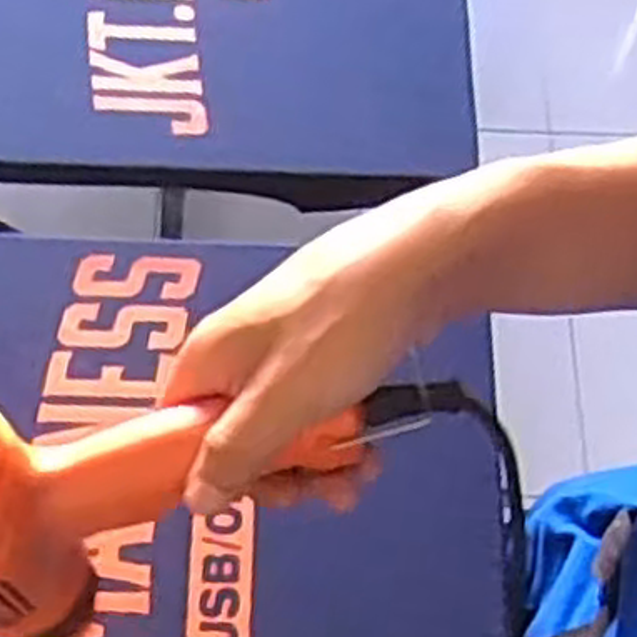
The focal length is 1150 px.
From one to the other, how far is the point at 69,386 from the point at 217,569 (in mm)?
140

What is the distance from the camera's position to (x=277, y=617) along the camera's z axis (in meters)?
0.600

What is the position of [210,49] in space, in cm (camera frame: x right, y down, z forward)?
(-7.4, -18.5, 80.1)

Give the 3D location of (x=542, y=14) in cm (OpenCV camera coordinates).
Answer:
(41.9, -56.7, 215.8)

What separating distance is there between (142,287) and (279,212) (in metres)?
0.127

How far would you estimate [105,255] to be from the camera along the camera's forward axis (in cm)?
69.3

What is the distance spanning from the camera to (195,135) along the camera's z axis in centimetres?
76.1

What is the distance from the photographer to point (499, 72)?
2232mm

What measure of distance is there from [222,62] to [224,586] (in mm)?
371

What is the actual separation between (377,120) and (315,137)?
5.1cm

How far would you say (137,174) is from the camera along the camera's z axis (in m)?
0.746

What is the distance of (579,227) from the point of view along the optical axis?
417mm

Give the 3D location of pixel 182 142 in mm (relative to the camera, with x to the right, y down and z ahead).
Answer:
(-88, -114, 757)

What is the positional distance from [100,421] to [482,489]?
0.711 feet

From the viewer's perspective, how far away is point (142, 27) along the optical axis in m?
0.802

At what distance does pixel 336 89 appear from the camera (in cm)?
80.5

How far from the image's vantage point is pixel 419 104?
0.813 m
